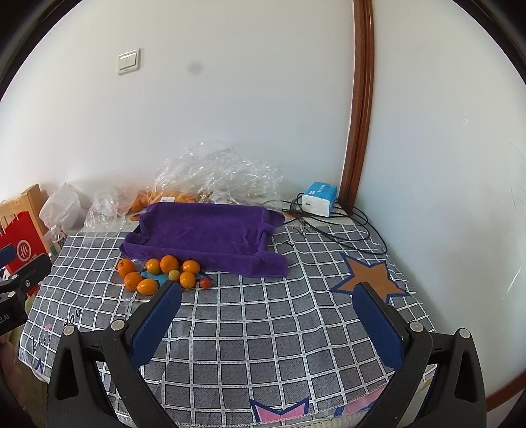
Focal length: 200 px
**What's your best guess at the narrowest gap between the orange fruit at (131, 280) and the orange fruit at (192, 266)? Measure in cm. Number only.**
9

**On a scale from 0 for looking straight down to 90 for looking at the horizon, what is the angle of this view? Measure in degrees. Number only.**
59

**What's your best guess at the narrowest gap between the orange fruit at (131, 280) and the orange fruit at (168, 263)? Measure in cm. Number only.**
4

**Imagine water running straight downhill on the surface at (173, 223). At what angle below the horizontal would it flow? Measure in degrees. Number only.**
3

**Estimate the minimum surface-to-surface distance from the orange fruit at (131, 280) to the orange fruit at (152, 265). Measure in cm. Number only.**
3

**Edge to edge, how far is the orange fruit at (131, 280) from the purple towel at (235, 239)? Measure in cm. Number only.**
6

